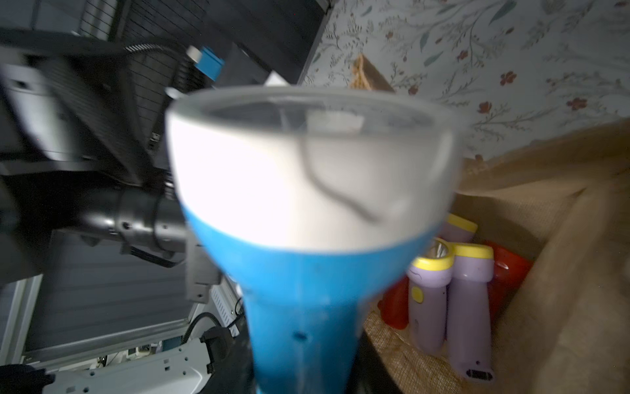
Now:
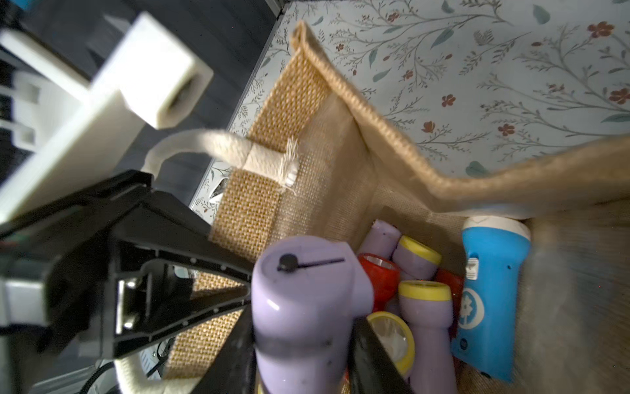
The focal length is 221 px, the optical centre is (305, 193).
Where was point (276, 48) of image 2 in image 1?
[326, 44]
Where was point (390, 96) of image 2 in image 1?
[442, 79]
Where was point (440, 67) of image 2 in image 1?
[499, 43]
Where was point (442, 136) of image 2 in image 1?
[499, 116]
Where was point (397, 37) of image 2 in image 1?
[451, 17]
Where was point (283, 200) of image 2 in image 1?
moved
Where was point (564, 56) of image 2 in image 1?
out of view
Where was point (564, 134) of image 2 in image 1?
out of view
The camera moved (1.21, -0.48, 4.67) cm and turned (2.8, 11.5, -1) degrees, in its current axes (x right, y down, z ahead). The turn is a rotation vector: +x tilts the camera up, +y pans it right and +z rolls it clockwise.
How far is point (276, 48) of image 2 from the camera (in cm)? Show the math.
In image 1: (326, 44)
Lens distortion: small, but non-square pixels can throw off triangulation
Estimated depth ≈ 49.6 cm
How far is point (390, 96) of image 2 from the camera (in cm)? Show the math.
In image 1: (442, 79)
Lens distortion: small, but non-square pixels can throw off triangulation
Estimated depth ≈ 34.0 cm
